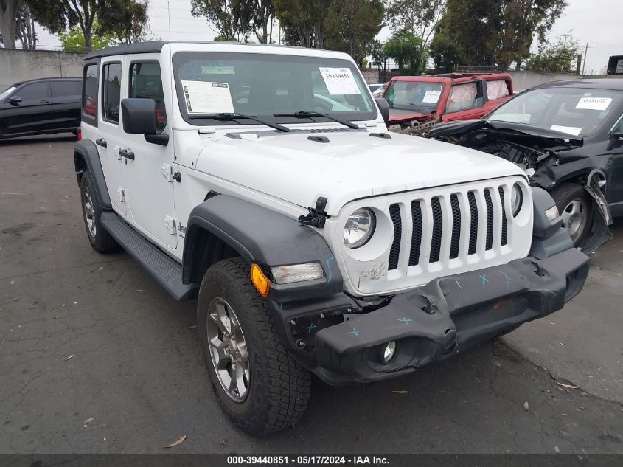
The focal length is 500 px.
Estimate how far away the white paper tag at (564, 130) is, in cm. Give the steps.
Opposite edges: (550, 128), (581, 131)
Physical size ≈ 35.1 cm
Size in pixels = √((581 - 550)² + (131 - 128)²) = 31 px
Depth = focal length × physical size / size in pixels = 500 × 35.1 / 31 = 566.1 cm
